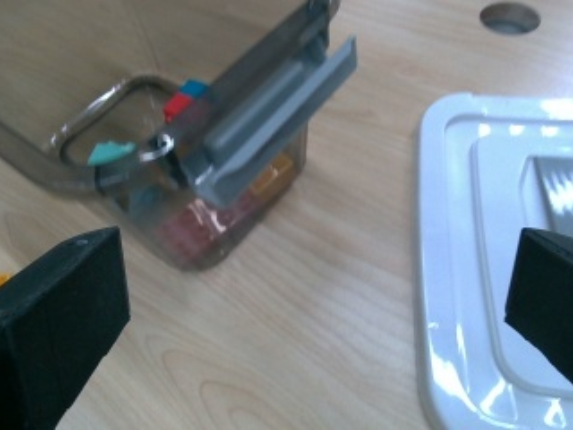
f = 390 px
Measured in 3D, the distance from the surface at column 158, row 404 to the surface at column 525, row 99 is 315 mm.
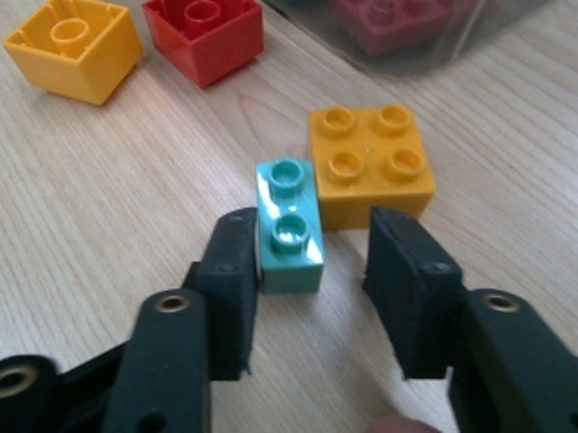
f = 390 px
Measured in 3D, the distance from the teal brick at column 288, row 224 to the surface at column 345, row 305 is 33 mm.
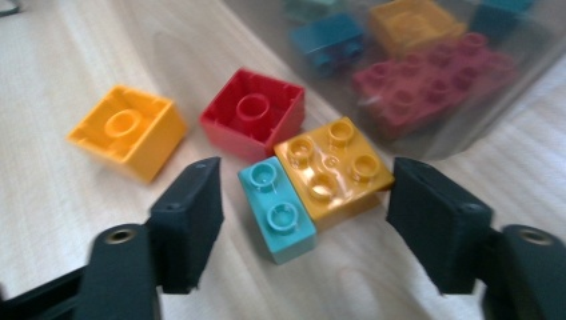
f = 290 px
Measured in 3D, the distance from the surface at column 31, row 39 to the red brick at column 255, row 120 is 188 mm.
